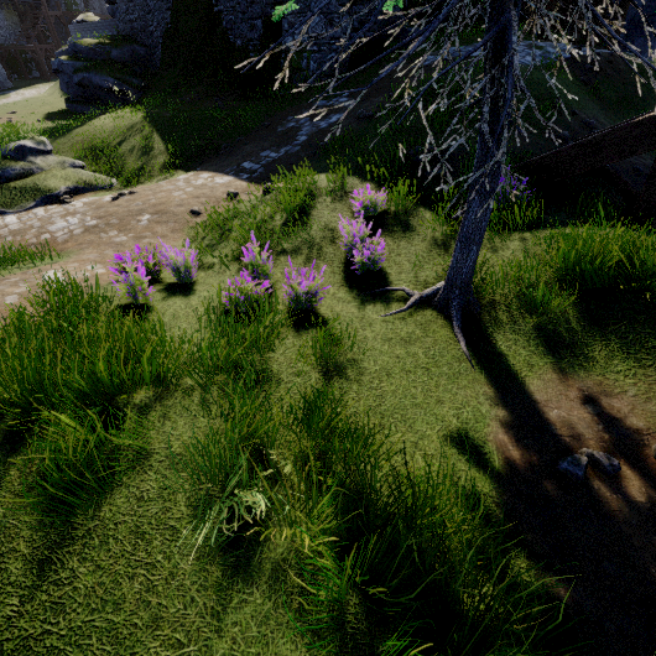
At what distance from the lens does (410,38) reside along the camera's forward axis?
10.3ft

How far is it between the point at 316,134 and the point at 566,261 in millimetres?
8362

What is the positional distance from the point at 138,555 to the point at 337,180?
7193 mm

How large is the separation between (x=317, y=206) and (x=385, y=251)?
1998 mm

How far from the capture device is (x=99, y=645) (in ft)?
7.43

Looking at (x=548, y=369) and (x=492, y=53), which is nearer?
(x=492, y=53)

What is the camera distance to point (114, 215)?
31.0ft

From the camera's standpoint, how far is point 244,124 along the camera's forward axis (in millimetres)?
13460

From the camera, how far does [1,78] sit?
36.6 m

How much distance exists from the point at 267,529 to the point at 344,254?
4.46 metres

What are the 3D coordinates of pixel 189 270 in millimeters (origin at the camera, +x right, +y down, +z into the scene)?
(-2100, -893, 6052)

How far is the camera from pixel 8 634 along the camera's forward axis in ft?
7.62

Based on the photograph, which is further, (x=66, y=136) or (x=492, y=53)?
(x=66, y=136)

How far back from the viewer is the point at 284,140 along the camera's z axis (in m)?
11.4

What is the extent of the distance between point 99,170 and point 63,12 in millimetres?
50269

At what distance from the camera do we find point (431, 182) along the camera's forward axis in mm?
7314

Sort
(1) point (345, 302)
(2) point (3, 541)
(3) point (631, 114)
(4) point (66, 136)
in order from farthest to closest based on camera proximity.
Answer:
(4) point (66, 136) > (3) point (631, 114) > (1) point (345, 302) > (2) point (3, 541)

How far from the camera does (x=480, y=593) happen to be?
2273 millimetres

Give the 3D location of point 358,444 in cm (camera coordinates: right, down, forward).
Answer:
(25, 95, 329)

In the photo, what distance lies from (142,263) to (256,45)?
15200 mm

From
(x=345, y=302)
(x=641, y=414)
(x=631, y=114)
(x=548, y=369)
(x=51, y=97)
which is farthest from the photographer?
(x=51, y=97)

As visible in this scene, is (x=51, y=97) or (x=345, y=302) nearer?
(x=345, y=302)

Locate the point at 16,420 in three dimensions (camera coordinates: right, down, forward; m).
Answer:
(-2.58, 0.76, 3.36)
